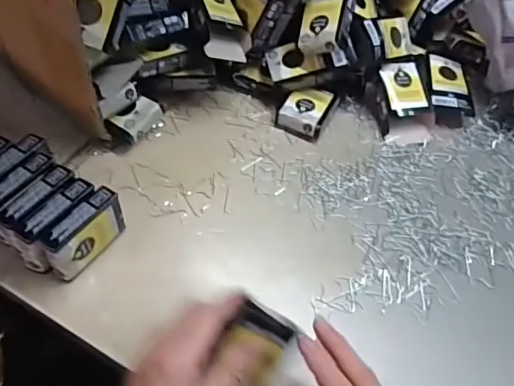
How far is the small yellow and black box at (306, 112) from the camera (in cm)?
57.3
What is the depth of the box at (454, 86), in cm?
61.2
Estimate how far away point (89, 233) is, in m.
0.417
